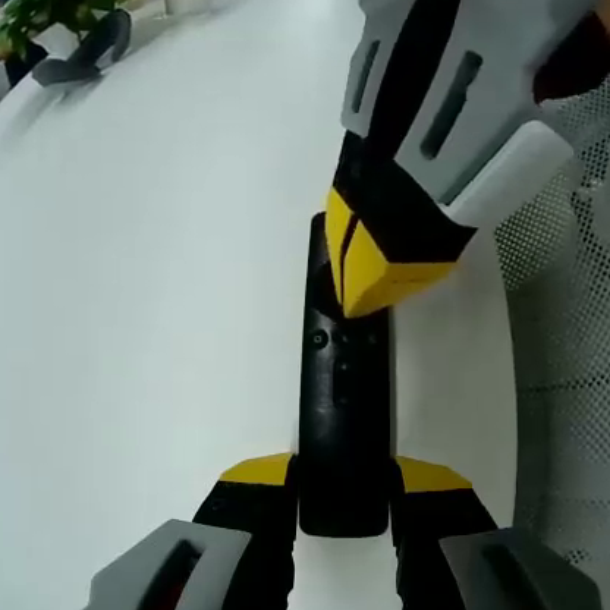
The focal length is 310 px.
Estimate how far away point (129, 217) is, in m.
0.160
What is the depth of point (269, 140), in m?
0.189
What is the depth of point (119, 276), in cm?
14.6
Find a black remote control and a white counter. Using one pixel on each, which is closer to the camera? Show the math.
Black remote control: pixel (342, 417), depth ≈ 11.8 cm
White counter: pixel (126, 307), depth ≈ 14.0 cm
Comparison: 11.8 < 14.0
Closer: black remote control
